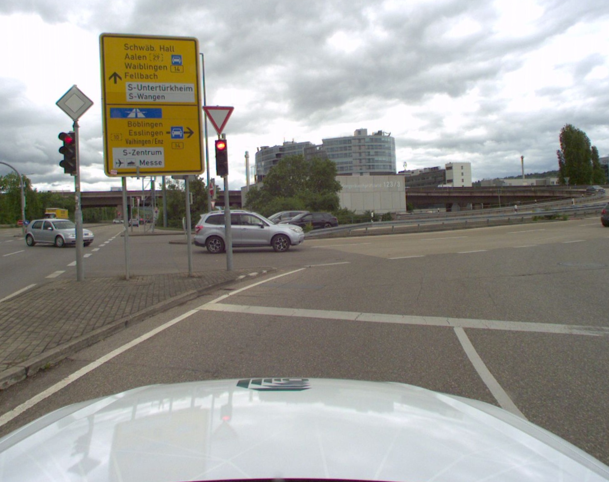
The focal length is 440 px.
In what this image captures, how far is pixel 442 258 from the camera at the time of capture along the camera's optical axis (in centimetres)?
1405

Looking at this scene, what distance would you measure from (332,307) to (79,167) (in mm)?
6560

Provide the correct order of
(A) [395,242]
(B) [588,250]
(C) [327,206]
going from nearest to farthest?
(B) [588,250] < (A) [395,242] < (C) [327,206]

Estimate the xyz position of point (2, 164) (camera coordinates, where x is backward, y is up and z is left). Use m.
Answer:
(-33.82, 6.19, 24.96)

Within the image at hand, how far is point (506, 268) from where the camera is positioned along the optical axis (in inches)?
450

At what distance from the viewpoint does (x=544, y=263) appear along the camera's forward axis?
12.4m

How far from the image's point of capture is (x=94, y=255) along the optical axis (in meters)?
17.3

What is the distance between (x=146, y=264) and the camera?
552 inches

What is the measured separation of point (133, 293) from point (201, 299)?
50.4 inches

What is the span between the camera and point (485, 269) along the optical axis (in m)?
11.3

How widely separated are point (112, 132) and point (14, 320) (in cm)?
522

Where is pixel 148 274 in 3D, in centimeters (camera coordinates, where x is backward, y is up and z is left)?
(-1164, -88, 426)

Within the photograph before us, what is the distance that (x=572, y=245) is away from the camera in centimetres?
1708

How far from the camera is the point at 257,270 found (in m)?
11.0

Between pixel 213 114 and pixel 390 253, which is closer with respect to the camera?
pixel 213 114

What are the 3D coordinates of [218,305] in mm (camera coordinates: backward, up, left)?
(-7178, -1033, 1444)

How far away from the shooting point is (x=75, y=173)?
925 centimetres

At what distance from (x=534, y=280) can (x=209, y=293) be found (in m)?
6.70

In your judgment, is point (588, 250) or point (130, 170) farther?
point (588, 250)

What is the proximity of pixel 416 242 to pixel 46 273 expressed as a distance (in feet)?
49.7

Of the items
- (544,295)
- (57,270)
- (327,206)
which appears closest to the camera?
(544,295)

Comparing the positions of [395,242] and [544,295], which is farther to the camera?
[395,242]

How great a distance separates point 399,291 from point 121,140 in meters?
6.80
